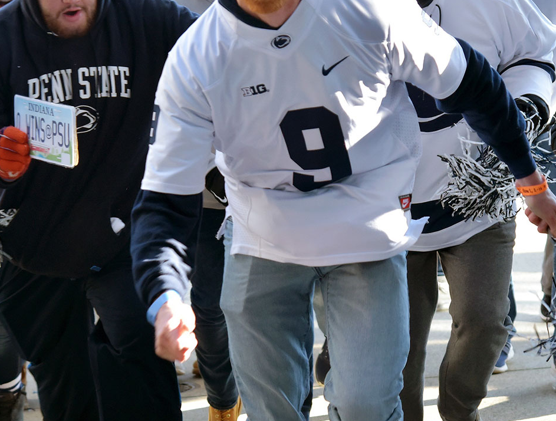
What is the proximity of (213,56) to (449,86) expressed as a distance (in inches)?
28.1

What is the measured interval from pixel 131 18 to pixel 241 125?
3.59ft

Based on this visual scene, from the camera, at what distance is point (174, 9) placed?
4331 mm

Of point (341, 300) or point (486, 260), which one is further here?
point (486, 260)

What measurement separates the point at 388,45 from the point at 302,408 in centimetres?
114

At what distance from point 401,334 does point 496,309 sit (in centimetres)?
95

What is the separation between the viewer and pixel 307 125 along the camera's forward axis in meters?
3.30

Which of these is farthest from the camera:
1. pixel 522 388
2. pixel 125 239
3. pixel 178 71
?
pixel 522 388

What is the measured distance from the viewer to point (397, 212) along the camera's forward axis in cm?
349

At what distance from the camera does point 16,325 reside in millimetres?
4361

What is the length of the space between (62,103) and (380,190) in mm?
1293

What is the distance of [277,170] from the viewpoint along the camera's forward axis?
338cm

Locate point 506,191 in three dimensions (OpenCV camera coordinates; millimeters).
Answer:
(803, -65, 4143)

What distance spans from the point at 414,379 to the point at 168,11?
165 centimetres

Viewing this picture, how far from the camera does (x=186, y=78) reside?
10.7 ft

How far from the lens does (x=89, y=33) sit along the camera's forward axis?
4127 mm

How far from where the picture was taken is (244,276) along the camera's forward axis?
3.44 m

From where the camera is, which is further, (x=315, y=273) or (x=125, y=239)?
(x=125, y=239)

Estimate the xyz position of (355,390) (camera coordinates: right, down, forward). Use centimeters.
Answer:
(22, 52, 337)

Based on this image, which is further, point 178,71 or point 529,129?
point 529,129

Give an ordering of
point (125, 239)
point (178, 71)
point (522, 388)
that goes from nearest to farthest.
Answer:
point (178, 71)
point (125, 239)
point (522, 388)

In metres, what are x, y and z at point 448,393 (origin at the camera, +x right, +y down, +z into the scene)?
(0.64, 0.69, 4.43)

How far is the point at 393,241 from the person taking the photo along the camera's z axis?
11.3 ft
